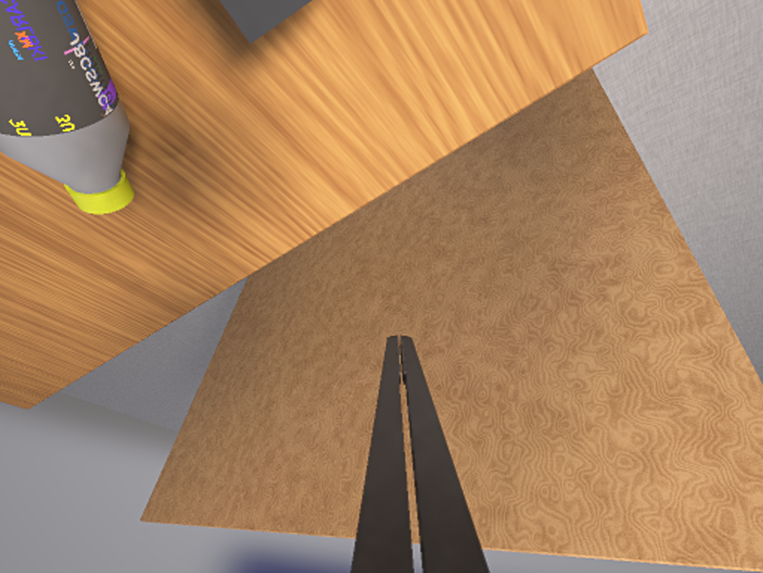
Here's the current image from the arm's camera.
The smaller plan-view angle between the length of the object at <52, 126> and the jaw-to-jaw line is 84°.
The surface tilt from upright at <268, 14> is 90°.
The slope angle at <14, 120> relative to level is 15°.
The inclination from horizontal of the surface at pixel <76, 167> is 44°.
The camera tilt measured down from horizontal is 38°.
